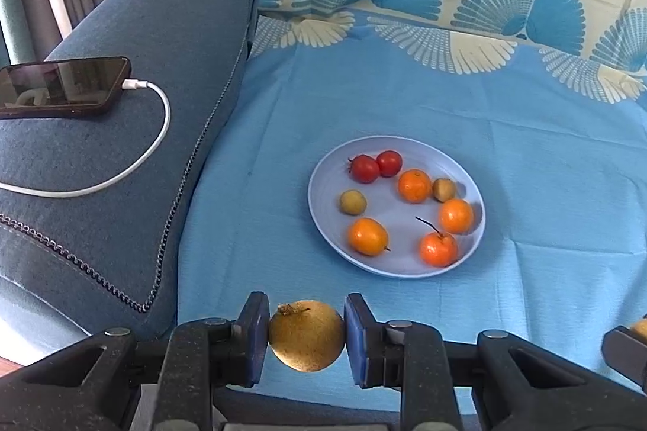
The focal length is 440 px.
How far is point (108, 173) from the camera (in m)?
0.327
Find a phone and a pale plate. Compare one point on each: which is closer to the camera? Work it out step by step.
Phone: pixel (82, 85), depth ≈ 34.9 cm
Pale plate: pixel (328, 182), depth ≈ 49.7 cm
Compare the depths: 34.9 < 49.7
Closer to the camera: phone
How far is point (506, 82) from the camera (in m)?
0.653
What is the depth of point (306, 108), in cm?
58.9
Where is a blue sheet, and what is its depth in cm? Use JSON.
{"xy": [618, 214], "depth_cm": 48.7}
